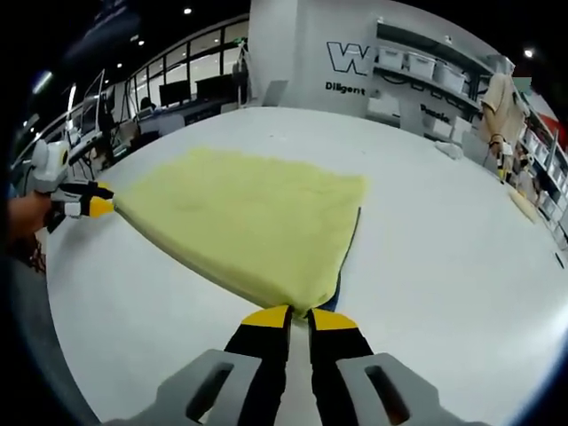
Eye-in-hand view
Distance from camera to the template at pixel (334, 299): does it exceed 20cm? nope
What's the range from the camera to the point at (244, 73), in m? I'd say 1.802m.
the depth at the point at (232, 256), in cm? 15.3cm.
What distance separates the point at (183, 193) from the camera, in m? Its depth is about 0.228m.
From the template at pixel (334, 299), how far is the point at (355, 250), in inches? Looks like 2.4in.
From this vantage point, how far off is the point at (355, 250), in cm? About 17.7cm.
